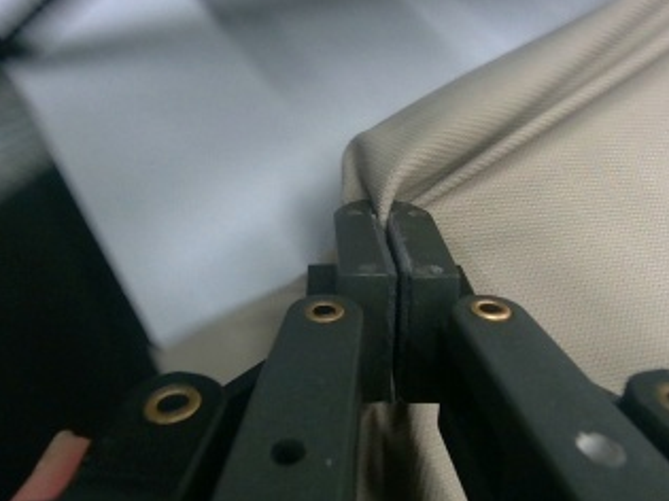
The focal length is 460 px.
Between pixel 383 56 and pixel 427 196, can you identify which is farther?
pixel 383 56

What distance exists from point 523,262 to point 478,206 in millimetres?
20

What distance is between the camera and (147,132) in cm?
16.0

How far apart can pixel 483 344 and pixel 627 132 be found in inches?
4.53

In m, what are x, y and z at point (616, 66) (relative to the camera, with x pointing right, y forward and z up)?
(0.091, 0.145, 0.059)

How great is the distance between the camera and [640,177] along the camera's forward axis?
0.13 m

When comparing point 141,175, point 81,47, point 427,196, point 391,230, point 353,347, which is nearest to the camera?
point 353,347

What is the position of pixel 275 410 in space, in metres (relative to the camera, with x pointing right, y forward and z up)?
(-0.007, 0.055, -0.019)

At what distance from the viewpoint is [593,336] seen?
0.11 meters

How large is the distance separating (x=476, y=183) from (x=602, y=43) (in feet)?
0.20

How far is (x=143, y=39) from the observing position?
0.18 metres

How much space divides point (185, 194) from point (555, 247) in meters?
0.11

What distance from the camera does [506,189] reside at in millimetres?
132

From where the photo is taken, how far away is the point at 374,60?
0.552 ft

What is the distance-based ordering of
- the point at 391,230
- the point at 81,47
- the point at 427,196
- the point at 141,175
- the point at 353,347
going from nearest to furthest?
the point at 353,347, the point at 391,230, the point at 427,196, the point at 141,175, the point at 81,47

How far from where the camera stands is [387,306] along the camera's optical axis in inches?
3.23

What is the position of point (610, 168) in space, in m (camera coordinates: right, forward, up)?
(0.083, 0.136, 0.024)

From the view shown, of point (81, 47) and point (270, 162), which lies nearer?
point (270, 162)

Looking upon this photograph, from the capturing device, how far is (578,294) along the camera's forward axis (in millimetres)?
117

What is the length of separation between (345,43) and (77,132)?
101 millimetres

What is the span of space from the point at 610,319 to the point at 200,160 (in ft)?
0.43

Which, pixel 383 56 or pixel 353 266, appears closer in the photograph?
pixel 353 266

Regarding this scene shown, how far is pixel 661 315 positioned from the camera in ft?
0.37
